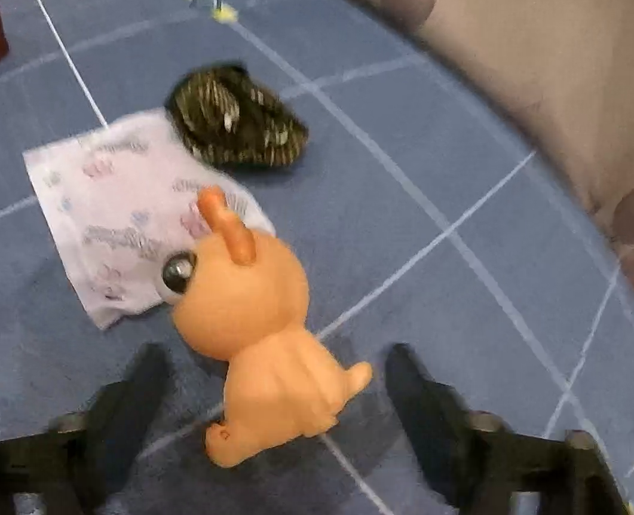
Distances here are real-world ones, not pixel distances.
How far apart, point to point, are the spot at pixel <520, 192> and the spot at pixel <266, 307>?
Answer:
22.4 cm
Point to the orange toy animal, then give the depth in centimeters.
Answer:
<260, 325>, 9.2 cm
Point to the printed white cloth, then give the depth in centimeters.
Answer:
<115, 204>, 12.9 cm
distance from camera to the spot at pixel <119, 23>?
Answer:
20.5 cm
